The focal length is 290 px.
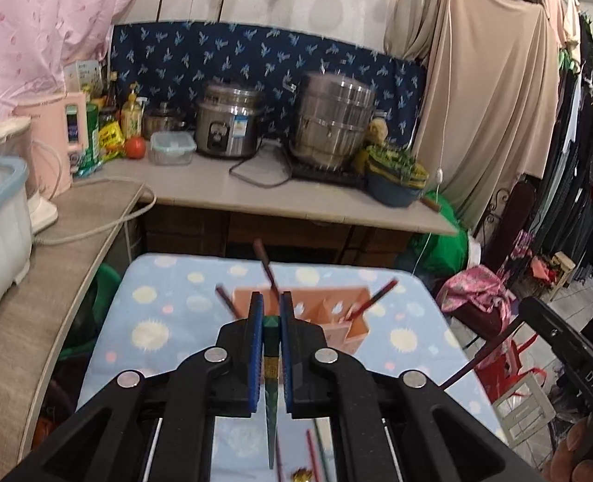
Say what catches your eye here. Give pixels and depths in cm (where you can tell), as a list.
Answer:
- pink perforated utensil basket [337,313]
- rice cooker [227,124]: 87.1 cm
- gold spoon [302,481]
- green chopstick [271,393]

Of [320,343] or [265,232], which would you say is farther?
[265,232]

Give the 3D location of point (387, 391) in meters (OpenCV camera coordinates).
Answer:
(0.027, 0.043, 0.071)

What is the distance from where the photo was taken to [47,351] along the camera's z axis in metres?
0.244

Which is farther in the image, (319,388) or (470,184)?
(470,184)

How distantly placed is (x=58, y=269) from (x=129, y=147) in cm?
59.0

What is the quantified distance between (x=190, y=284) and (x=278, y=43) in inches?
39.67

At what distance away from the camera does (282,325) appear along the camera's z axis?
10.1cm

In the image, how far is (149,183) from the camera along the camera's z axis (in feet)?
2.352

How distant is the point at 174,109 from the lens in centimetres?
100.4

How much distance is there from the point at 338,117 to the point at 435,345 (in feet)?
2.345

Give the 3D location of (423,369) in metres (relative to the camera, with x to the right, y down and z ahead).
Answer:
(0.235, 0.235, 0.448)

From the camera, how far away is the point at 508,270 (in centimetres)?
124.9

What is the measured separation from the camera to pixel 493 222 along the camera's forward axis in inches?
51.59

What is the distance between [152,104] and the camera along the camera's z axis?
1039mm

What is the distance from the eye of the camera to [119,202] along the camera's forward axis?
0.557 metres

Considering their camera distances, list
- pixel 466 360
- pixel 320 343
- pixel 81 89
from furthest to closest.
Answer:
pixel 81 89, pixel 466 360, pixel 320 343

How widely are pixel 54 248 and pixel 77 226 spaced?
79 millimetres
